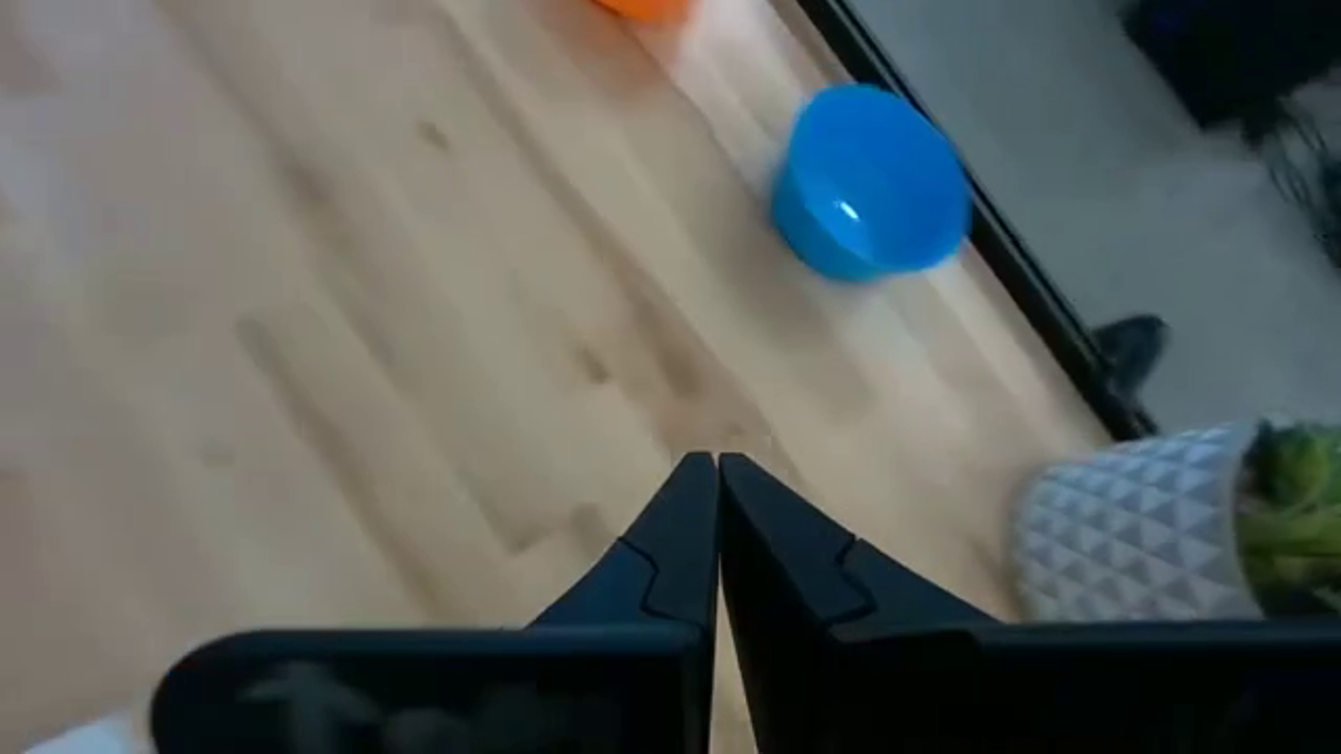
Teleop here, how wide is the blue bowl at [870, 183] so I can set the jaws? (in cm) Answer in JSON. Answer: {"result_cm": 11.5}
distance from camera to the blue bowl at [870, 183]? (in cm) Answer in JSON. Answer: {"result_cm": 43.2}
How far off is the white pot at [1142, 549] from whoever took this picture? (in cm) Answer in JSON. Answer: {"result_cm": 32.5}
